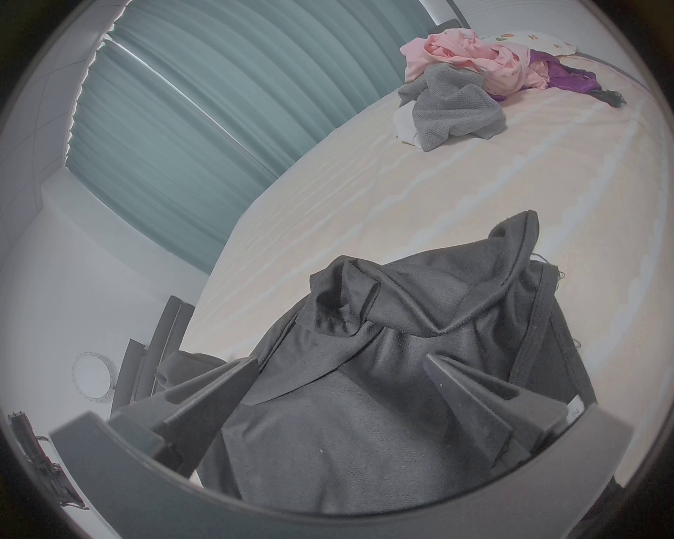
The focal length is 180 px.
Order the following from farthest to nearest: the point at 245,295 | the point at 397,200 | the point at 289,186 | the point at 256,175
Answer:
1. the point at 256,175
2. the point at 289,186
3. the point at 245,295
4. the point at 397,200

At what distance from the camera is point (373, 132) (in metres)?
0.41

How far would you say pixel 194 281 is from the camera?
1.91 m

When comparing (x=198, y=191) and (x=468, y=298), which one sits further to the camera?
(x=198, y=191)

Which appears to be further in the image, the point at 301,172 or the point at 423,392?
the point at 301,172

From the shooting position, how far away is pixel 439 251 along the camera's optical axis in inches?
4.92

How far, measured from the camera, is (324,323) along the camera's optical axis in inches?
5.75

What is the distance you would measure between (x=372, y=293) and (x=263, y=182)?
154.8 cm

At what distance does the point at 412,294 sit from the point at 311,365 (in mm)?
109

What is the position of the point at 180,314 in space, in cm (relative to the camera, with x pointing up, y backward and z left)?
(-50.4, -163.9, 177.1)

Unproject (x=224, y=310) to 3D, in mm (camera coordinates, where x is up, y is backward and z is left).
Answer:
(-98, -396, 273)

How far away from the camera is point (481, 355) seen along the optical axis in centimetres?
7.9

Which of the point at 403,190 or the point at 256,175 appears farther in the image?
the point at 256,175

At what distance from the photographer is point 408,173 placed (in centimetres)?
21.8

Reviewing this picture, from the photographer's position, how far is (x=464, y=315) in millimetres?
91

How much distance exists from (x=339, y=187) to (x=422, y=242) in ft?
0.76

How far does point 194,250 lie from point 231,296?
1.98m

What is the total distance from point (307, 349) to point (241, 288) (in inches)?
11.33

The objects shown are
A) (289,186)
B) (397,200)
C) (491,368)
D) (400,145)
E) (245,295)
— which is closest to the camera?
(491,368)

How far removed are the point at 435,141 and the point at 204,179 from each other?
1732 millimetres

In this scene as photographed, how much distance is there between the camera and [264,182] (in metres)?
1.34

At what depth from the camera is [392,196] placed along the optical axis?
21.5cm

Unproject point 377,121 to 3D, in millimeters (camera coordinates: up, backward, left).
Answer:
(457, -458, -127)
